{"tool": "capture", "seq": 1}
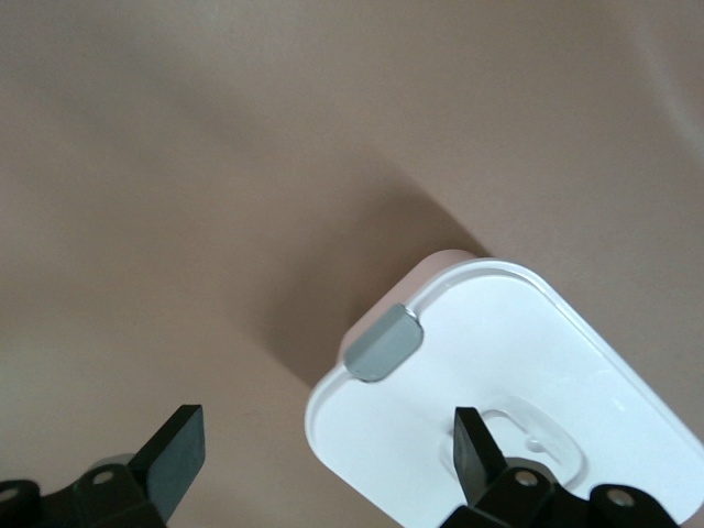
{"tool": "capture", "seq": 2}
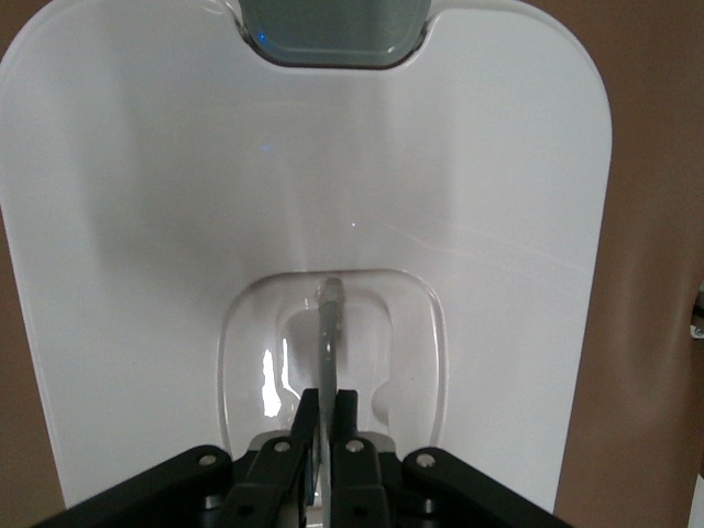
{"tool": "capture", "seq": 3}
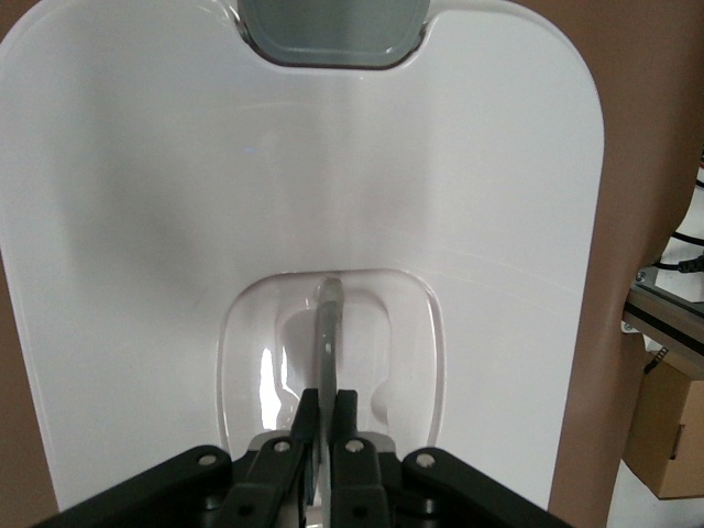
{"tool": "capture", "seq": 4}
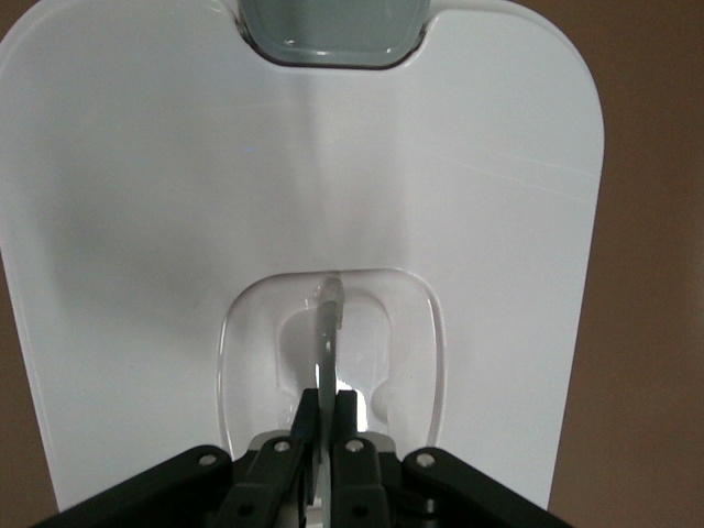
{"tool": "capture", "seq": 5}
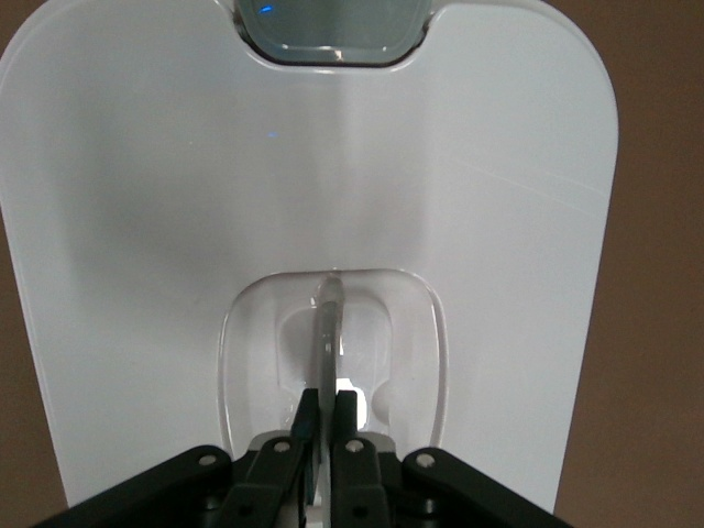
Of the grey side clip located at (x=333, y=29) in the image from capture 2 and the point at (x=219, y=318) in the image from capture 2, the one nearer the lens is the grey side clip located at (x=333, y=29) in the image from capture 2.
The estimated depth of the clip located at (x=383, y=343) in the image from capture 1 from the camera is 318 millimetres.
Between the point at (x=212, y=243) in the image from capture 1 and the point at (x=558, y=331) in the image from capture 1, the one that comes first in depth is the point at (x=558, y=331) in the image from capture 1.
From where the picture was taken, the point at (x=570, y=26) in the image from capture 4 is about 323 millimetres away.
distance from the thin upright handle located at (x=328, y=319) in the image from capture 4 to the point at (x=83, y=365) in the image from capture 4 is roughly 103 millimetres
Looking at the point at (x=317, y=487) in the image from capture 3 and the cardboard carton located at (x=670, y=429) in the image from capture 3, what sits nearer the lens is the point at (x=317, y=487) in the image from capture 3.
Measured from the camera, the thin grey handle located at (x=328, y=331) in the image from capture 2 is 141 millimetres away.
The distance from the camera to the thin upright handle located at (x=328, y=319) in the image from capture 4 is 181 millimetres.
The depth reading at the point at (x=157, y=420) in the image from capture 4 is 187 millimetres.
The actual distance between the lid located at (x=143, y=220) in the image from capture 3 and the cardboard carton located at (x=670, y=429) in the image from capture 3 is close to 612 millimetres.
